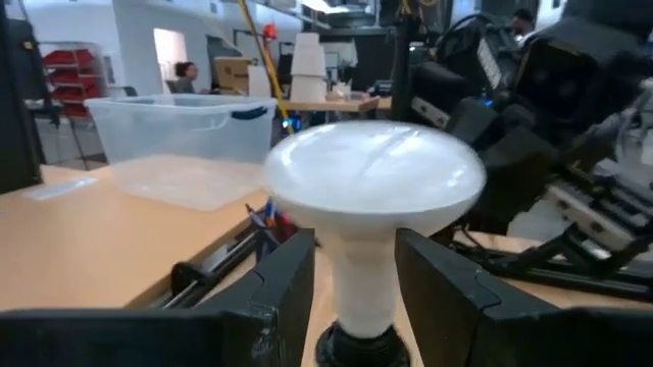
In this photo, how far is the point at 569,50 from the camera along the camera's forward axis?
0.195 metres

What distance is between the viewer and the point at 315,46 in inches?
88.25

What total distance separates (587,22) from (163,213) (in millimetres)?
840

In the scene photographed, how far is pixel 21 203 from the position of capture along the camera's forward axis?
33.45 inches

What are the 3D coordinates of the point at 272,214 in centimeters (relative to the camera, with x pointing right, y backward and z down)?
(-9.8, -57.5, 4.8)

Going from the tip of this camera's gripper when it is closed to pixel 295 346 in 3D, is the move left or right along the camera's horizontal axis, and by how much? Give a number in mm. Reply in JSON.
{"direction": "left", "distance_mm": 18}

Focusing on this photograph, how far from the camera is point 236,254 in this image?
632 mm

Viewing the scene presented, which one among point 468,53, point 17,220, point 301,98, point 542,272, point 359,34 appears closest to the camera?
point 468,53

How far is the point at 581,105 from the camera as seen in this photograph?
0.657 feet

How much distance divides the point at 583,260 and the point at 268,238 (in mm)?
462

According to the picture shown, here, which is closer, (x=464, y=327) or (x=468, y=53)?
(x=464, y=327)

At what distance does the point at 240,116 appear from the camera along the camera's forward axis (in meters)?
0.789

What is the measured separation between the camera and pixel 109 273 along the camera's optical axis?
1.855ft

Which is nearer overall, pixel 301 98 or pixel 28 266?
pixel 28 266

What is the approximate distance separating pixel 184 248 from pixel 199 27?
5557mm

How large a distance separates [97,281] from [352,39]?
5718 millimetres

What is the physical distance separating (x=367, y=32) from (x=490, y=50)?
5720 mm

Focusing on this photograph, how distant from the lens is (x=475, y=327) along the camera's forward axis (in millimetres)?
60

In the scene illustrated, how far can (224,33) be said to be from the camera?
5175 millimetres

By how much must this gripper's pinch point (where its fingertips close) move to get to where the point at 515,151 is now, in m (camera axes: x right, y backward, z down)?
(0.109, -0.100, -0.042)

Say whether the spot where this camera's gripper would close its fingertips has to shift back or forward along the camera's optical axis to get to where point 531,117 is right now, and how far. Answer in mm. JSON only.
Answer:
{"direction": "forward", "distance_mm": 111}

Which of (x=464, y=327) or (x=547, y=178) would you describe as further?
(x=547, y=178)

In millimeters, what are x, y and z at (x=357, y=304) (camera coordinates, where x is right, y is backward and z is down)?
(14, -161, 57)

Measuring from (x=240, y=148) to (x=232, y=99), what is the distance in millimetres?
226

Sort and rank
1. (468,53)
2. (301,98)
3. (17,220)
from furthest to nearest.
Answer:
1. (301,98)
2. (17,220)
3. (468,53)

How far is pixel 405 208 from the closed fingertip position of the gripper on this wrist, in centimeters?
2.1

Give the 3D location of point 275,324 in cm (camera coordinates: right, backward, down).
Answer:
(-0.9, -5.8, 2.4)
